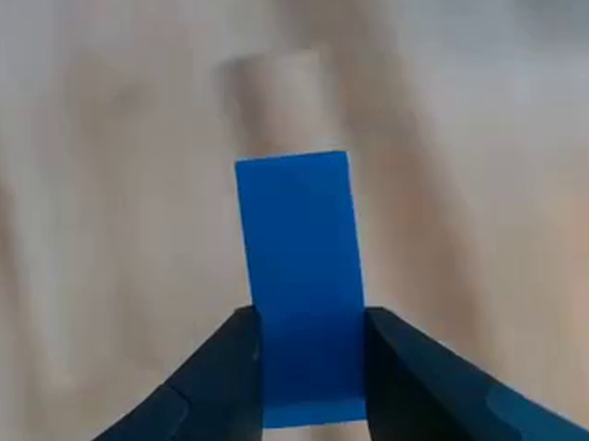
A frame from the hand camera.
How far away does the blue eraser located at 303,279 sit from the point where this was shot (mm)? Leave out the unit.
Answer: 97
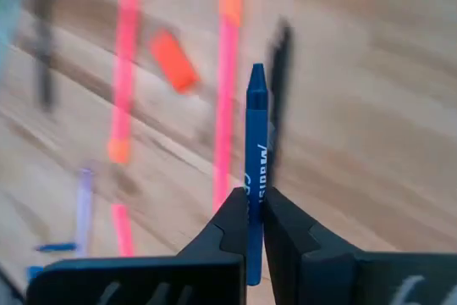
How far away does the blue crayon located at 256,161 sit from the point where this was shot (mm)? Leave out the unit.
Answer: 94
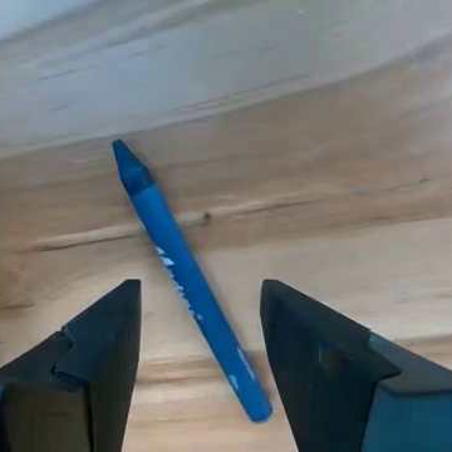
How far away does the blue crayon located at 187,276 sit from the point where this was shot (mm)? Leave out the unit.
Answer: 111
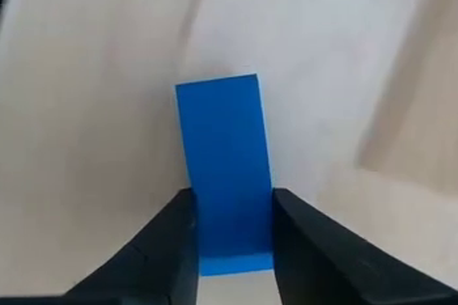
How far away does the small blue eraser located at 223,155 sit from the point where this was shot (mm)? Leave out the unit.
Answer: 95
